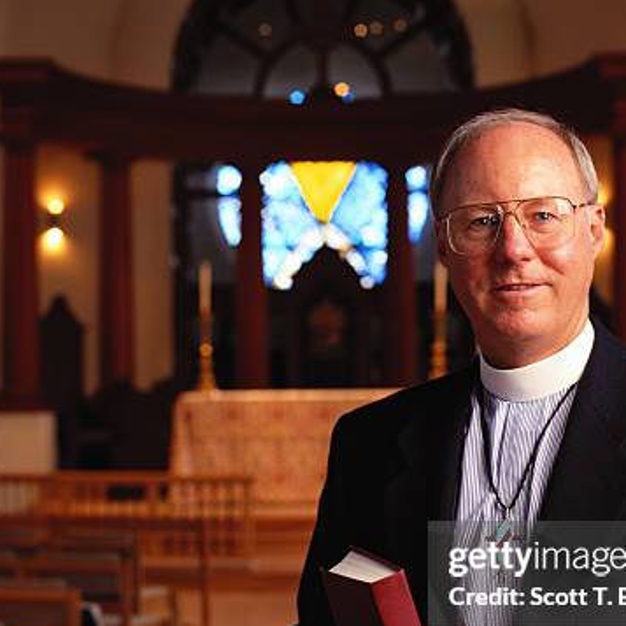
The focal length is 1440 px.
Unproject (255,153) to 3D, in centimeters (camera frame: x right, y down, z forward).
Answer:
(-62, -171, 1560)

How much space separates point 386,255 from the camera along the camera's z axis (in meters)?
16.2

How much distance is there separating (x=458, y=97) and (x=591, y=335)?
13.7 metres

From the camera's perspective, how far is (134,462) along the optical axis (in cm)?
1460

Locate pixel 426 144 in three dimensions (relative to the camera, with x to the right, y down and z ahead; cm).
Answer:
(122, -180, 1555)

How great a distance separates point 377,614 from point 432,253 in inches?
642

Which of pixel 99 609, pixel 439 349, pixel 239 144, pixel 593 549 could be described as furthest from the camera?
pixel 239 144

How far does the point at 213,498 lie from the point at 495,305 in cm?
841

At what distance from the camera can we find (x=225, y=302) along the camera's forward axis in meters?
17.5

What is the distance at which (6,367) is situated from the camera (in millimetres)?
13625

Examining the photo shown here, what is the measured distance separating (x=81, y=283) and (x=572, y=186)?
14.3 metres

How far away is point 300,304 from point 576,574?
591 inches

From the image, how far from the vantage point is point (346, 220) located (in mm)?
17824

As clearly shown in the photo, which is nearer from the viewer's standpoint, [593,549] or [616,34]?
[593,549]

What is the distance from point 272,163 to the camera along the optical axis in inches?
617

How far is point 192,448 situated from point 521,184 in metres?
11.4

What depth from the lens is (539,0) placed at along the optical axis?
1638 cm

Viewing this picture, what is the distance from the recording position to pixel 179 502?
11385mm

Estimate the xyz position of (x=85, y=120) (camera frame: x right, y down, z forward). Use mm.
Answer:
(-2296, -1938, 14656)

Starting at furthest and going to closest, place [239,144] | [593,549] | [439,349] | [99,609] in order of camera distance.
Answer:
[239,144], [439,349], [99,609], [593,549]

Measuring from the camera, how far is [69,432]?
14.7m

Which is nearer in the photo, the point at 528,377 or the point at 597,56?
the point at 528,377

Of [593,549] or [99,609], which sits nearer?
[593,549]
